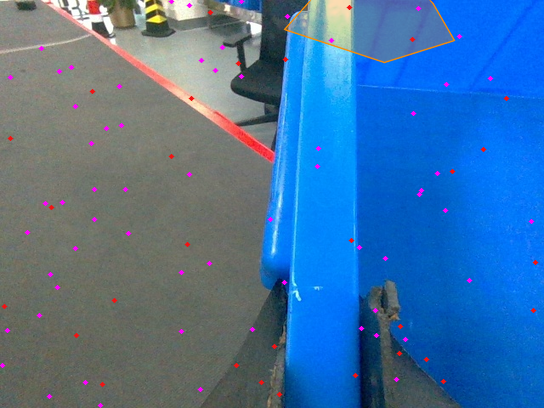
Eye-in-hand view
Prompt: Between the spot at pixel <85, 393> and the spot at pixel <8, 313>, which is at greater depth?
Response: The spot at pixel <8, 313>

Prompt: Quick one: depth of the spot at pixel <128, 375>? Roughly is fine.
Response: 0.34 metres

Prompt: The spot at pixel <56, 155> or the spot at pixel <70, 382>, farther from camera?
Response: The spot at pixel <56, 155>

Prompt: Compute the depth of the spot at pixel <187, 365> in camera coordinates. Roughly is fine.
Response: 0.35 metres

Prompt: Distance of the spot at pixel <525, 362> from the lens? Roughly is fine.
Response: 0.22 metres

